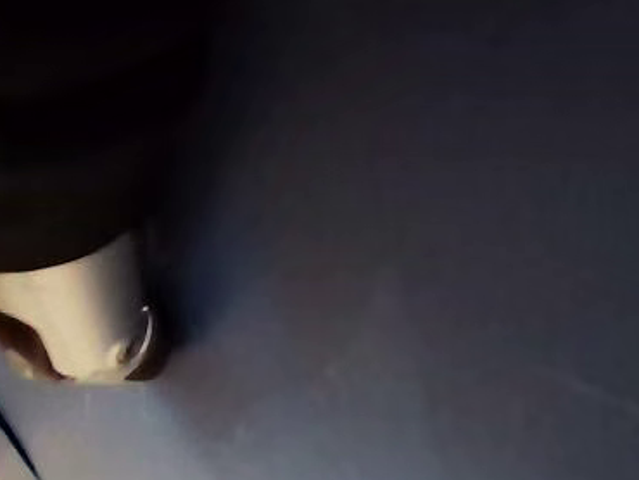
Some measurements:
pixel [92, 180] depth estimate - 6 cm
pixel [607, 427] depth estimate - 6 cm
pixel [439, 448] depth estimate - 7 cm
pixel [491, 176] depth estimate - 5 cm
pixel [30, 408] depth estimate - 17 cm
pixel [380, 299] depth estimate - 7 cm
